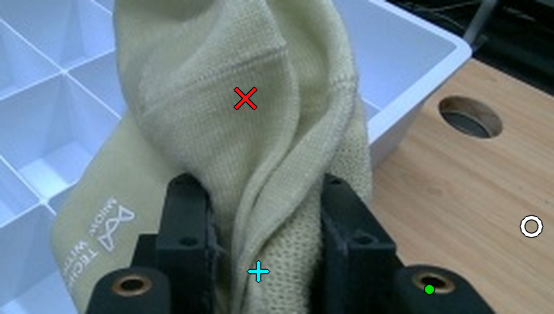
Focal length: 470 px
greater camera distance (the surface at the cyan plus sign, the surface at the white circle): The surface at the white circle
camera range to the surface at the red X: 8.7cm
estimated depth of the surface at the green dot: 6.9cm
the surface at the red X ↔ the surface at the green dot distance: 4.4cm
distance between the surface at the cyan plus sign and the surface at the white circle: 28.1cm
